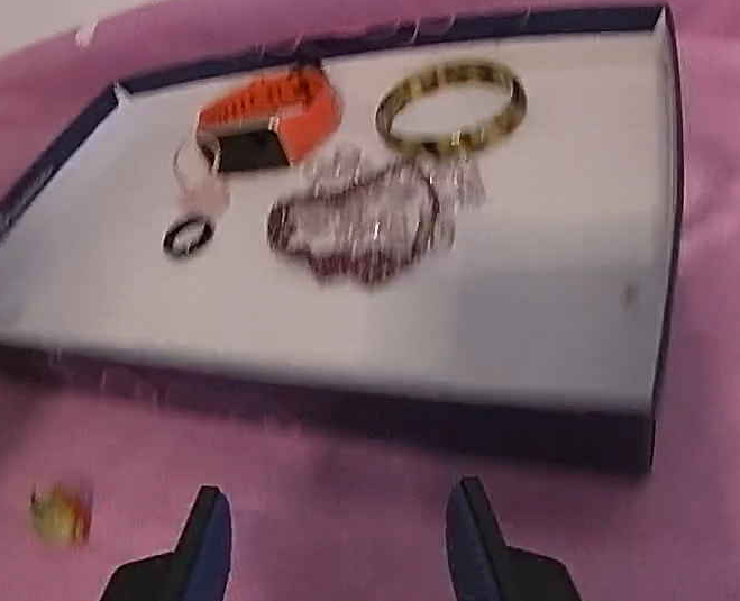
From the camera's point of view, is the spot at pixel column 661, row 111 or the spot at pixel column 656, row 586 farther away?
The spot at pixel column 661, row 111.
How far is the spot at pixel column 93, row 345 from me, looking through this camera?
24.9 cm.
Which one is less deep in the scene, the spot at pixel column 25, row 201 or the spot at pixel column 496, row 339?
The spot at pixel column 496, row 339.
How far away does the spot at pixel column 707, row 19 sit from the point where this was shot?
28.0 cm.
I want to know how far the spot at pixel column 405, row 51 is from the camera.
29.2 cm.
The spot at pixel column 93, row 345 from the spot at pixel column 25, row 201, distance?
11.6 cm.
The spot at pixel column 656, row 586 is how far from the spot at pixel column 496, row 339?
8.3 cm.
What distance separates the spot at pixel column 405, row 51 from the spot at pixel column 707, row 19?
14.7 cm.
